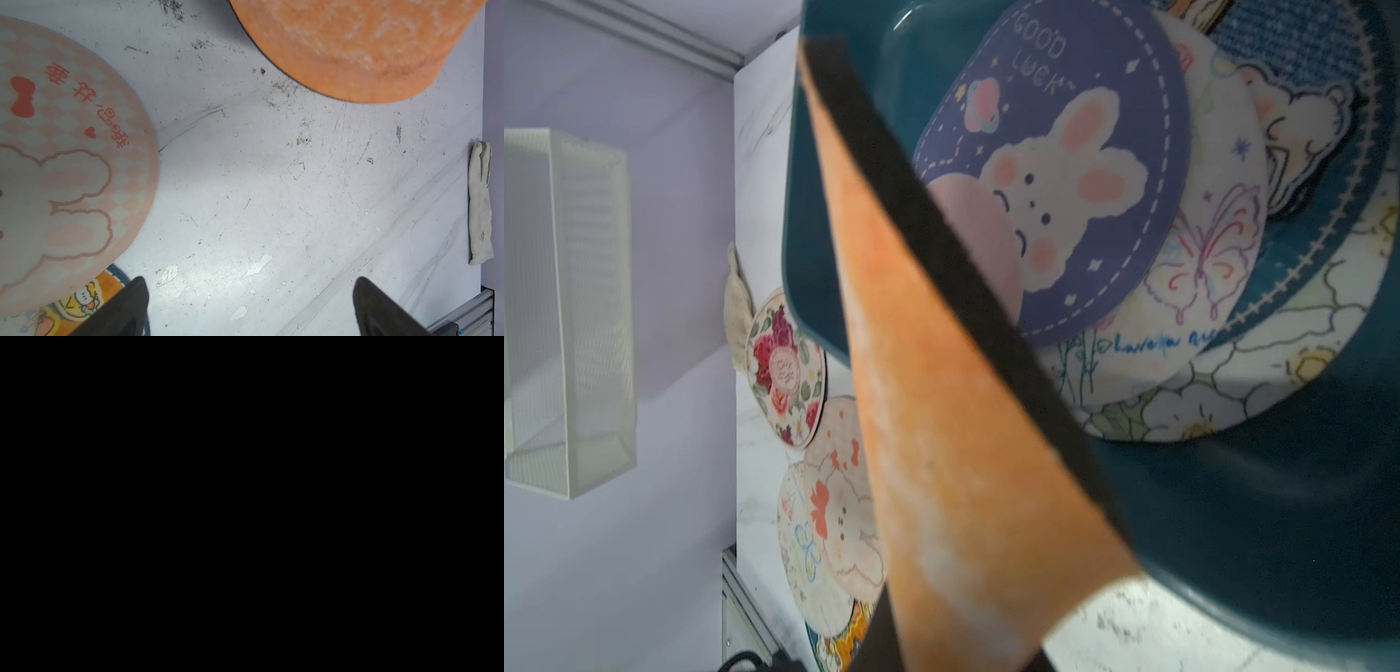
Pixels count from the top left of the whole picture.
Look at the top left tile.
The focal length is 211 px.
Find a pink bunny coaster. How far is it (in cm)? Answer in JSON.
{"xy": [38, 179], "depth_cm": 14.5}
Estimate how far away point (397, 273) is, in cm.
33.9
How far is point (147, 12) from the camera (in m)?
0.18
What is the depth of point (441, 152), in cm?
40.5
